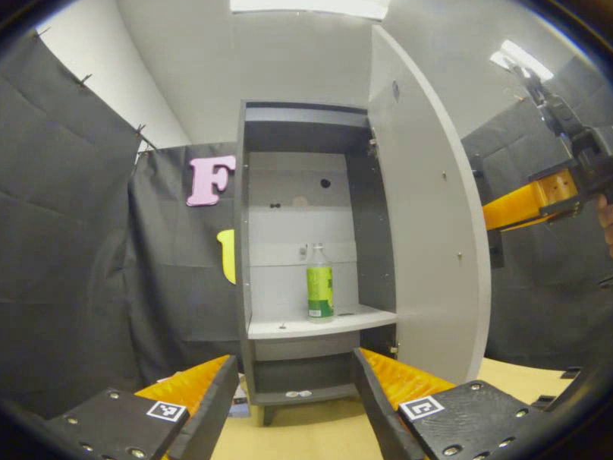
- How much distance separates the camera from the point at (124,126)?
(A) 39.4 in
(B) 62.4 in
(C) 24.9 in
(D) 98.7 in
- (A)
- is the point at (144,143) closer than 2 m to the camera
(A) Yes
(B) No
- (A)
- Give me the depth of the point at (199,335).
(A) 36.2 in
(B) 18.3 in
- (A)
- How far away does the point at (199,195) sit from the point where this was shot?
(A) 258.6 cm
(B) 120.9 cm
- (B)
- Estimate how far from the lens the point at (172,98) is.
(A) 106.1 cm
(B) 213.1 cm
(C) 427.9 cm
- (B)
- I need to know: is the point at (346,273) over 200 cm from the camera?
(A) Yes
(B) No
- (B)
